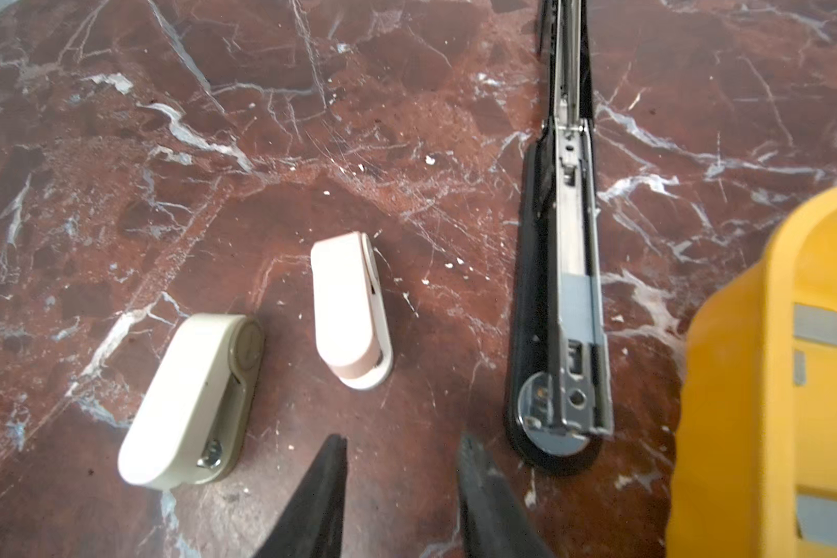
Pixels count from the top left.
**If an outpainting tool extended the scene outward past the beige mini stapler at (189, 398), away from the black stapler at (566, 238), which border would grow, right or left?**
left

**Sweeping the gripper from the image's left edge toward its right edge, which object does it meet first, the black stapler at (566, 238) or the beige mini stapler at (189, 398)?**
the beige mini stapler

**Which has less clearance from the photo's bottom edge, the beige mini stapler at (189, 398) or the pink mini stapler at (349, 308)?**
the beige mini stapler

